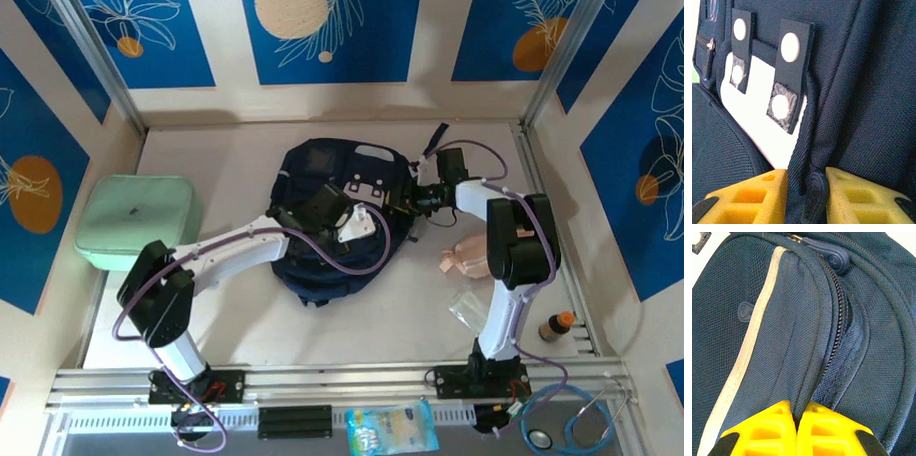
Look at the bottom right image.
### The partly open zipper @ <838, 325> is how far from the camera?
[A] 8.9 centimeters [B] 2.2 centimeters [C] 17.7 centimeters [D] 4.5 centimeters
A

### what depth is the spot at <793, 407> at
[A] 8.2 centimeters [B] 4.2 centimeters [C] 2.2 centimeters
A

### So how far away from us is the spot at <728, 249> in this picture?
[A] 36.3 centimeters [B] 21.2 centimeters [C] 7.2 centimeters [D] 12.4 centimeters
D

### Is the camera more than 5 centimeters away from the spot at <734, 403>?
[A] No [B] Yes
B

